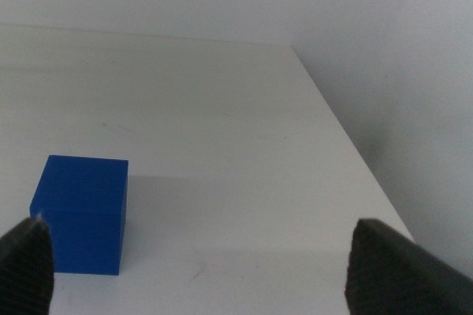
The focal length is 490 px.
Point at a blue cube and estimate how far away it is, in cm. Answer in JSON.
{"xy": [82, 212], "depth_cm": 26.7}
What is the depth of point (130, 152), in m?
0.413
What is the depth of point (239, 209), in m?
0.361
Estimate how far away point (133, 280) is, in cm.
29.4
